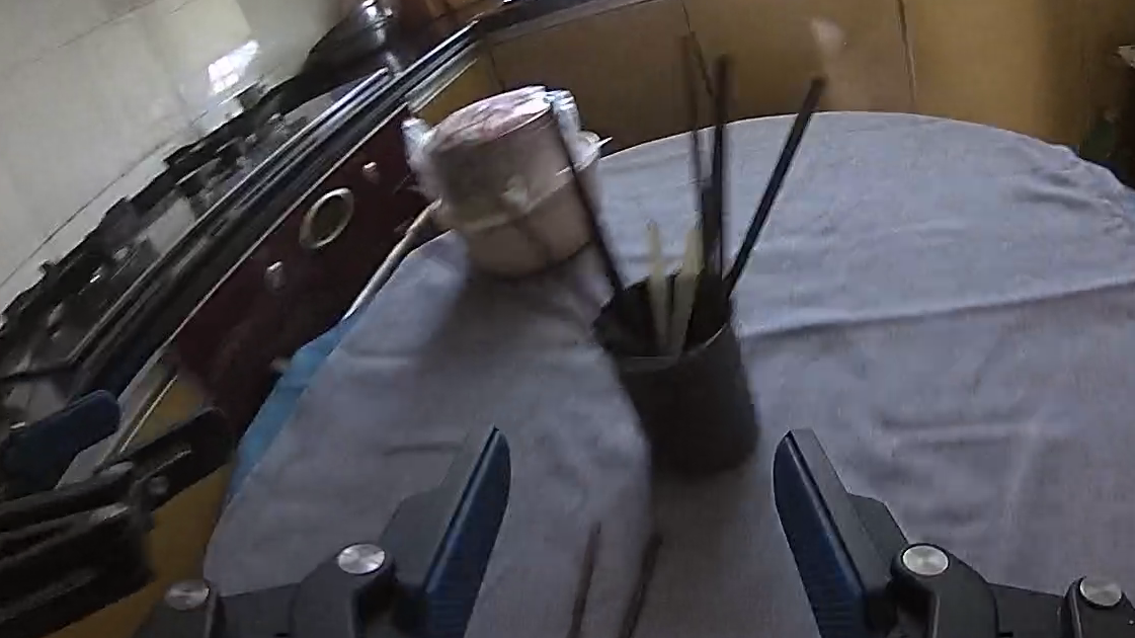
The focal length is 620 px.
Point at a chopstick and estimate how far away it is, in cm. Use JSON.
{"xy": [587, 564], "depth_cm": 33.7}
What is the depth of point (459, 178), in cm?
56.1
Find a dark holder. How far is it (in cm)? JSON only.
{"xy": [695, 409], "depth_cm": 33.3}
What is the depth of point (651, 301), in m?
0.37
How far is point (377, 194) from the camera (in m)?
0.83
